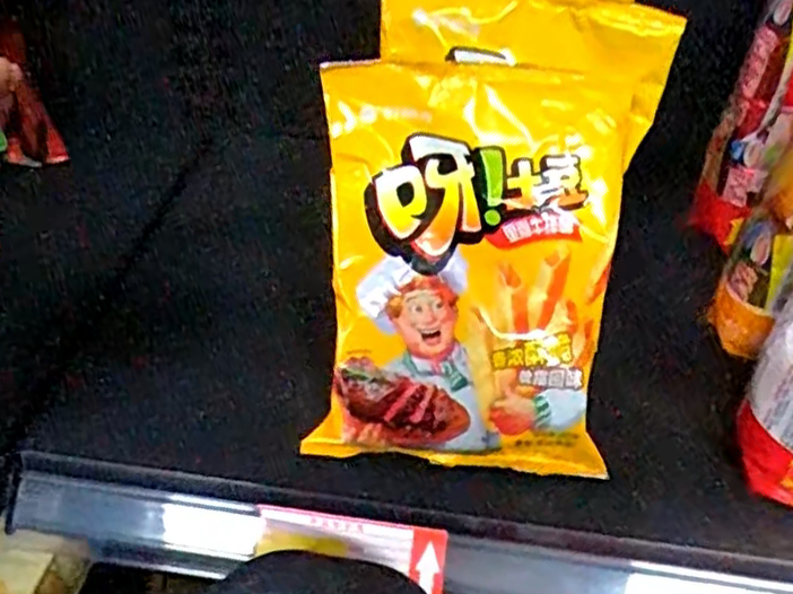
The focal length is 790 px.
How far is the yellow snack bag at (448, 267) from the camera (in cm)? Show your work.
Opposite edges: (466, 65), (466, 464)
Physical span: about 20.4 cm
Apparent span = 464 - 65 = 399 px
Depth = focal length * physical span / apparent span = 790 * 20.4 / 399 = 40.4 cm
